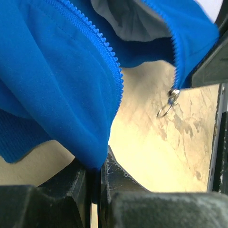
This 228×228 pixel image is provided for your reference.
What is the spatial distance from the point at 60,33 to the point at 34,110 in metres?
0.049

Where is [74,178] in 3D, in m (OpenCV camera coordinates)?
(-0.017, 0.027, 0.084)

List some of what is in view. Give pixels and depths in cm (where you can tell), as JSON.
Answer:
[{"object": "zipper teeth", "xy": [106, 45]}, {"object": "jacket", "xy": [46, 76], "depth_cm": 8.9}]

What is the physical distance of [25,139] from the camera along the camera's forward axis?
13.3cm

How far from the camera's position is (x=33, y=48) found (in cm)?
8.8

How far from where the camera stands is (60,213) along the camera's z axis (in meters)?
0.048

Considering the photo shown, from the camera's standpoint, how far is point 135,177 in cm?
20.2

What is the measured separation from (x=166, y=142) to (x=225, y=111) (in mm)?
237

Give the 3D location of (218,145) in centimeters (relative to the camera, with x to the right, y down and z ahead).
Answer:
(18.0, 5.4, 35.4)

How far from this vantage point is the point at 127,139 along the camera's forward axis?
0.213 metres

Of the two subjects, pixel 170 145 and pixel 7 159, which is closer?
pixel 7 159

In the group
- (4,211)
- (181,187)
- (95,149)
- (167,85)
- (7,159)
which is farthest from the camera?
(167,85)

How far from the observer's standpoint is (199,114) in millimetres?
350

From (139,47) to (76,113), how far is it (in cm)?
14.9

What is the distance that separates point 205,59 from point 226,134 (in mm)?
241

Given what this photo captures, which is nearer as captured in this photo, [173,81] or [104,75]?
[104,75]

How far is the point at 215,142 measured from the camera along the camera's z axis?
350 mm

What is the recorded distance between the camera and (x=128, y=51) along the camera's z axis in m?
0.227
